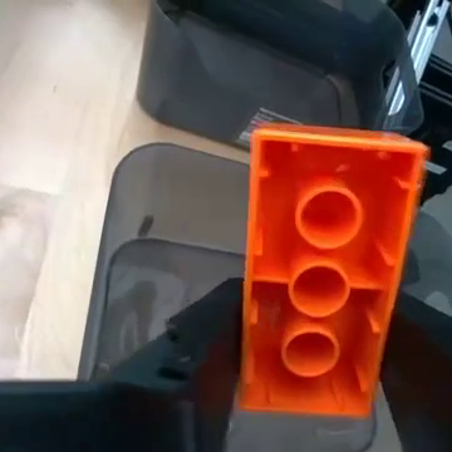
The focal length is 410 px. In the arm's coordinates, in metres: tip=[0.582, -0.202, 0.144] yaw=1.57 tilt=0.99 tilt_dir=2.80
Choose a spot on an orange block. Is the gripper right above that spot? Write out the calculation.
Orange block: pixel (335, 176)
Going straight down, the gripper lands at: (310, 300)
Offset right in the image ≈ -0.016 m, ignoring height (the point only appears right of the landing spot because of the viewpoint)
Offset up in the image ≈ 0.010 m
Image right, in the arm's axes = (cos(yaw), sin(yaw)) = (cos(1.57), sin(1.57)) = (0.001, 1.000)
Image up, in the arm's axes = (-sin(yaw), cos(yaw)) = (-1.000, 0.001)
Move = offset right · image right + offset up · image up = -0.016 · (0.001, 1.000) + 0.010 · (-1.000, 0.001) = (-0.010, -0.016) m
Goal = tip + move = (0.582, -0.202) + (-0.010, -0.016) = (0.572, -0.218) m
Distance to move = √((-0.010)² + (-0.016)²) = 0.019 m
Lined up (within 0.02 m)? 0.019 < 0.02, so yes
